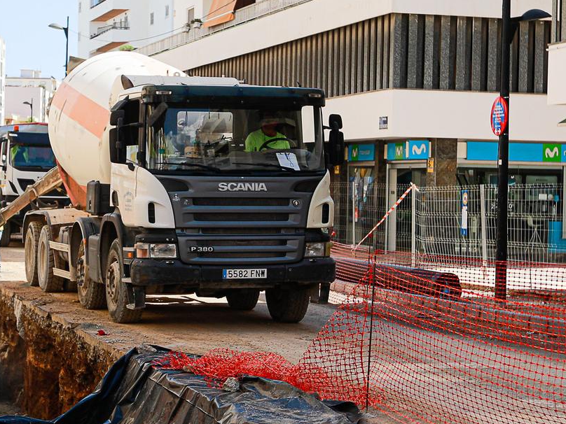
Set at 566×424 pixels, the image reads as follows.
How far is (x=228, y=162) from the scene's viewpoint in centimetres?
1347

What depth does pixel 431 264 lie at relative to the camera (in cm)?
2319

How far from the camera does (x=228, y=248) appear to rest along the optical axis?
43.8 ft

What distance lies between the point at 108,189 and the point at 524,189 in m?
15.4

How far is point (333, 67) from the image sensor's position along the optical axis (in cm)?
3270

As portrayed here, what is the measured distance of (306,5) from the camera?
3392 cm

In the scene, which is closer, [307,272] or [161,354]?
[161,354]

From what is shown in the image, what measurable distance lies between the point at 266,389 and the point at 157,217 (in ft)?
14.3

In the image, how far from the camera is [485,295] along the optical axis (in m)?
18.9

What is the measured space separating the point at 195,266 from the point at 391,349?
8.03ft

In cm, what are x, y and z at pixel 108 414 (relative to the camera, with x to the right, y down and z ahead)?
(-164, 192, 1066)

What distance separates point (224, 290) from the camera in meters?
14.6

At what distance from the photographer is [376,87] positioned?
30.2 meters

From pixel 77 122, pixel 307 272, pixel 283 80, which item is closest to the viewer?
pixel 307 272

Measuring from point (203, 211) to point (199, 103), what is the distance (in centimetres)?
130

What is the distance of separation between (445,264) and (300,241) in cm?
943

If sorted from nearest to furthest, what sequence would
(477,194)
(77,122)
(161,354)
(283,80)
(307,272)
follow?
(161,354) < (307,272) < (77,122) < (477,194) < (283,80)

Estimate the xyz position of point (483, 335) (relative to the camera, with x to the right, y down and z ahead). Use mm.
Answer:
(2327, 1443, 13679)

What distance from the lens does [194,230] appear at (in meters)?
13.2

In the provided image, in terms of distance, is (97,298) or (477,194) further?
(477,194)

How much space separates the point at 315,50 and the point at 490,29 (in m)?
5.90

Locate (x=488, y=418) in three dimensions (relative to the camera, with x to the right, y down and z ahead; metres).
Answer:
(1.62, 1.65, 9.34)

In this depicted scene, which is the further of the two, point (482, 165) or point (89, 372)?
point (482, 165)
